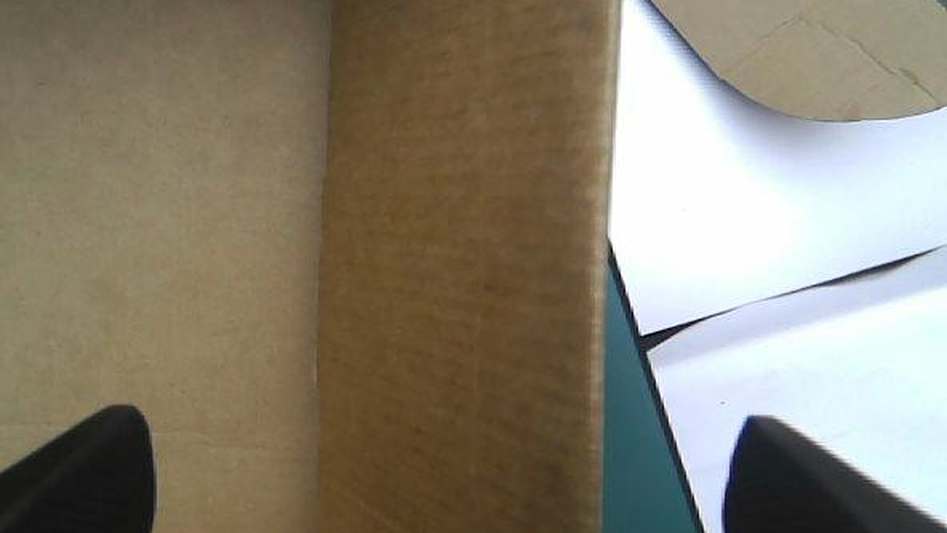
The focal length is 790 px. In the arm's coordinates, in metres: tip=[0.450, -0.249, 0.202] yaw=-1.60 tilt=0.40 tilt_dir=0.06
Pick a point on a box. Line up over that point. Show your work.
Box: at (287, 223)
Spot straight below the gripper: (451, 377)
Offset right in the picture ≈ -0.053 m
Offset up in the picture ≈ 0.048 m
Picture right, in the arm's axes = (cos(yaw), sin(yaw)) = (cos(-1.60), sin(-1.60)) = (-0.029, -1.000)
Picture up, in the arm's axes = (-sin(yaw), cos(yaw)) = (1.000, -0.029)
Move = offset right × picture right + offset up × picture up = -0.053 × (-0.029, -1.000) + 0.048 × (1.000, -0.029) = (0.050, 0.052) m
Target = tip + move = (0.450, -0.249) + (0.050, 0.052) = (0.500, -0.197) m
Length of the move = √(0.050² + 0.052²) = 0.072 m
Lined up before moving (within 0.02 m)? 0.072 ≥ 0.02, so no
